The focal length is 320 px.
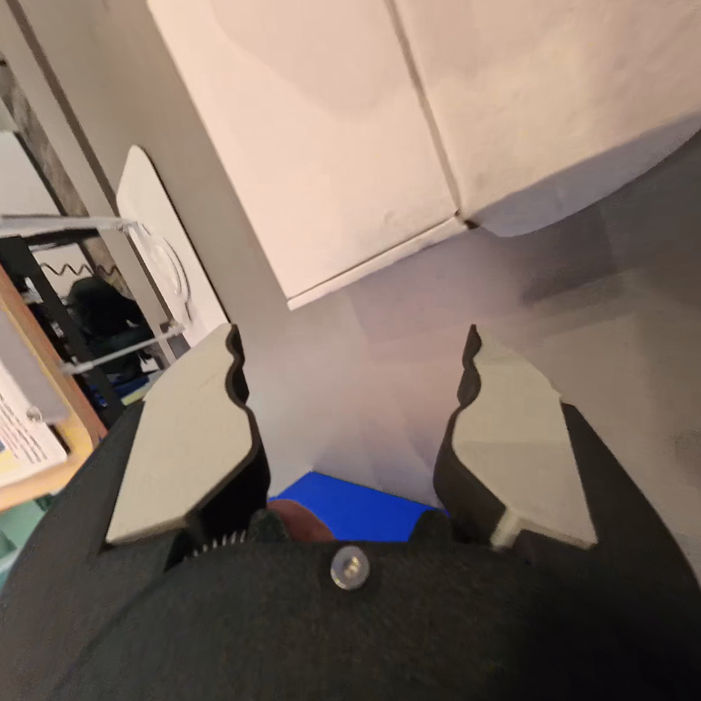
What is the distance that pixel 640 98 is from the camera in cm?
6.3

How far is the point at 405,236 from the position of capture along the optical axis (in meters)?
0.105

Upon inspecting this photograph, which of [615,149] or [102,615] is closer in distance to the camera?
[102,615]

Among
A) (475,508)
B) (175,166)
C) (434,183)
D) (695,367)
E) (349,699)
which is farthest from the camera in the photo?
(175,166)

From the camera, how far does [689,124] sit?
6.4cm

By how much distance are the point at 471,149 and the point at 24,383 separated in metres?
0.365

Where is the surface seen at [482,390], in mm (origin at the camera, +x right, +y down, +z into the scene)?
(37, 11, 88)

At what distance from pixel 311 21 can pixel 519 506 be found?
0.140m

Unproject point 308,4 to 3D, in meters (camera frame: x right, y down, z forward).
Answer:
(-0.012, -0.102, 0.093)

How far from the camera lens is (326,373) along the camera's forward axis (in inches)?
10.76

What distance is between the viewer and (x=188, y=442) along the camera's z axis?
0.074 meters

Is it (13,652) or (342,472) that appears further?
(342,472)

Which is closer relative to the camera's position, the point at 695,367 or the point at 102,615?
the point at 102,615

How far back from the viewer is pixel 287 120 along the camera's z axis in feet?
0.378

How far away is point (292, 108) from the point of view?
11.2 cm

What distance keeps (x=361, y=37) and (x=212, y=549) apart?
4.99 inches

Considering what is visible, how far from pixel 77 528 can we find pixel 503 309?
161 millimetres

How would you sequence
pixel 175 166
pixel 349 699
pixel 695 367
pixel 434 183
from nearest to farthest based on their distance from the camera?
pixel 349 699
pixel 434 183
pixel 695 367
pixel 175 166

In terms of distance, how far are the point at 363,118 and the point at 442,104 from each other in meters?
0.025

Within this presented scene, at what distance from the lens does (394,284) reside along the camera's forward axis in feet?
0.606

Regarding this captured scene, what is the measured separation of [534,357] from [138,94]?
380mm

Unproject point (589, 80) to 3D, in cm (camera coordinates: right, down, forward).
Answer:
(5.0, -5.6, 6.5)

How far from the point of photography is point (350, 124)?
3.94 inches
